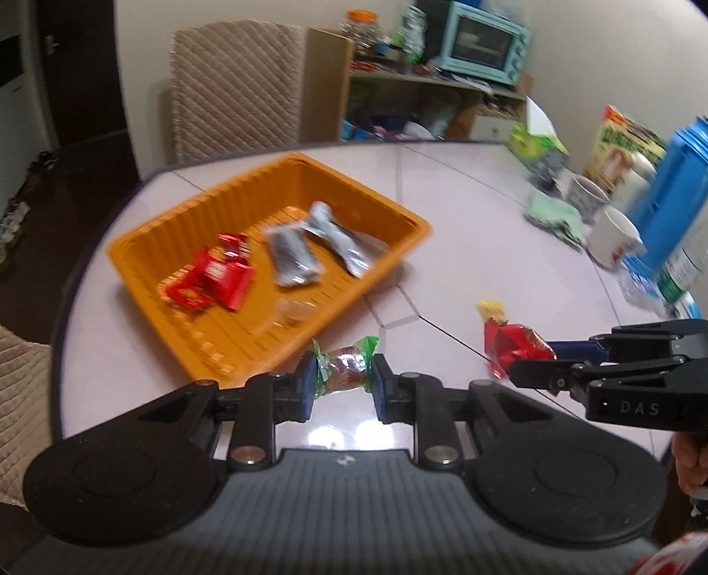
Guess how far the spot at pixel (426, 242) is from the lens. Measure in mm. A rough figure will do.
Along the camera's viewing axis, the spot at pixel (426, 242) is 426 millimetres out.
Guess how far the spot at pixel (246, 97) is from the lens. Measure in mm. A rough figure will do.
Along the camera's viewing axis, the spot at pixel (246, 97) is 939 millimetres out.
Guess how far the spot at pixel (603, 161) is from the lens. Measure in mm. A rough figure will do.
Along the camera's viewing axis, the spot at pixel (603, 161) is 555 millimetres out.
Guess how far the spot at pixel (128, 329) is from the lens. Measure in mm. A rough figure will do.
Along the camera's viewing axis, the spot at pixel (128, 329) is 284 millimetres out.
